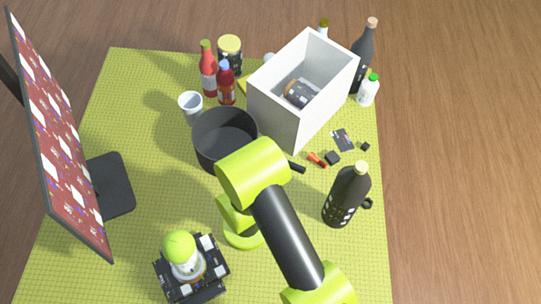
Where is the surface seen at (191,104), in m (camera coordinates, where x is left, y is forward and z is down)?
(0.258, 1.252, -0.157)

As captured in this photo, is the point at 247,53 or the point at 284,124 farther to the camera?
the point at 247,53

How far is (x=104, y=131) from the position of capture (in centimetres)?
125.2

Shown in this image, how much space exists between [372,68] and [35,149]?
201.4cm

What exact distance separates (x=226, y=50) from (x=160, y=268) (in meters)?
0.706

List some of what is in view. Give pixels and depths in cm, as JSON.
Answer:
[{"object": "cup", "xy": [191, 103], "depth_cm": 124.9}, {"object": "nut", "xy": [369, 201], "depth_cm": 115.9}, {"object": "bolt", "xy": [316, 160], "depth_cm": 120.6}, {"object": "jar", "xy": [299, 94], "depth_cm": 126.4}]

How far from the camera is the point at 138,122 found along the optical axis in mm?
1276

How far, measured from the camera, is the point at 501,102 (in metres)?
2.250

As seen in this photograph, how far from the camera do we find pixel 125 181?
115.5cm

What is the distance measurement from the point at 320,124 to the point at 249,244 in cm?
47.0

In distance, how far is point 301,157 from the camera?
1236 millimetres

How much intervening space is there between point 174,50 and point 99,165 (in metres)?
1.335

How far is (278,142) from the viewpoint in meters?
1.236

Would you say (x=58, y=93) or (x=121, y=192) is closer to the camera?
(x=58, y=93)

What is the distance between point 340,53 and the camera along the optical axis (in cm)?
119.4

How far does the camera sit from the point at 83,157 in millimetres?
1055

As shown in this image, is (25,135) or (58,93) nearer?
(58,93)

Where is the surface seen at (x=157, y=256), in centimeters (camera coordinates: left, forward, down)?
(31.1, 105.6, 28.9)
